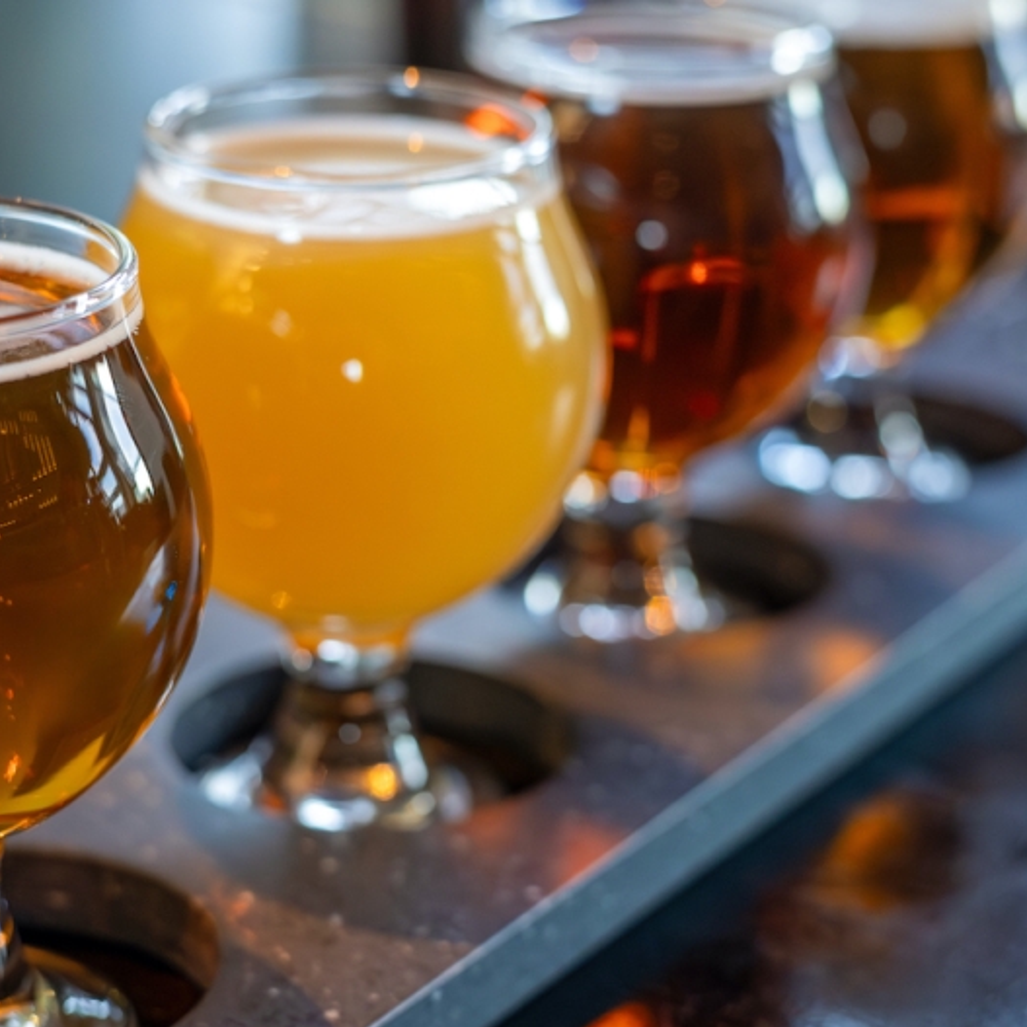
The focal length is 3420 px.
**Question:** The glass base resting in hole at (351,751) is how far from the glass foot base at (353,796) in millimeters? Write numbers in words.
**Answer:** nine millimetres

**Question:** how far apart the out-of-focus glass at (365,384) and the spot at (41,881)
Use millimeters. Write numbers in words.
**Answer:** eighty-three millimetres

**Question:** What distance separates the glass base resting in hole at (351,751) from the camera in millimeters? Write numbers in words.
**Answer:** five hundred two millimetres

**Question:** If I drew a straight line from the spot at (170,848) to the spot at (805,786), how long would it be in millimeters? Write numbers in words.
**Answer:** one hundred three millimetres

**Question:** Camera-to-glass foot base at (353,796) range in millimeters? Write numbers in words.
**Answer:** four hundred ninety-six millimetres

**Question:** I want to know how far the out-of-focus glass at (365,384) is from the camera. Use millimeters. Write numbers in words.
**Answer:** four hundred fifty-two millimetres

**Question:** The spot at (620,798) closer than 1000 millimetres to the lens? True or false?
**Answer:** true

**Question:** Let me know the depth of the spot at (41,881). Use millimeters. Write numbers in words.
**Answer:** four hundred seventy millimetres

